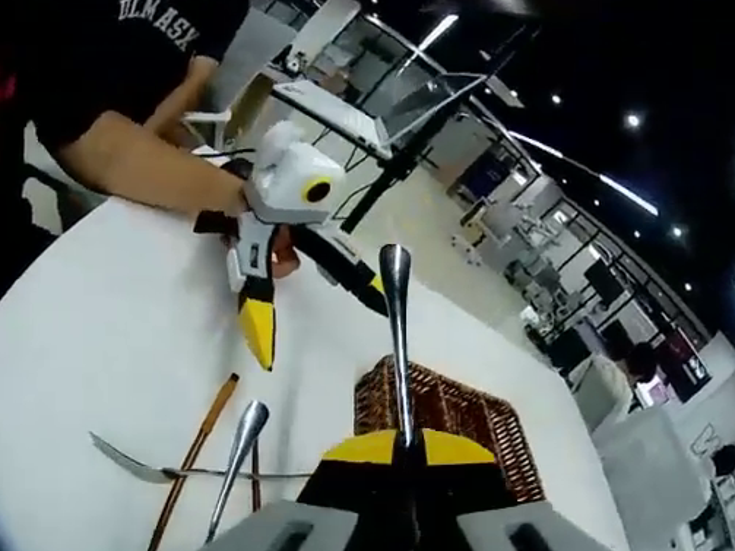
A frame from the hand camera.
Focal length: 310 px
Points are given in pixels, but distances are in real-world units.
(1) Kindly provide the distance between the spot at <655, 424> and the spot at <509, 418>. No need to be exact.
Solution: 74 cm
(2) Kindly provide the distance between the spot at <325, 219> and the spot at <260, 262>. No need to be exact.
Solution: 8 cm
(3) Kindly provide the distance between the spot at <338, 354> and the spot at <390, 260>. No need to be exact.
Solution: 24 cm
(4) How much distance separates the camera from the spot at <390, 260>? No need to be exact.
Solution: 13 cm
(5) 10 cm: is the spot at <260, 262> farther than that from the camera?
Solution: yes
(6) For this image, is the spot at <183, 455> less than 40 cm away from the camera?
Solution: yes
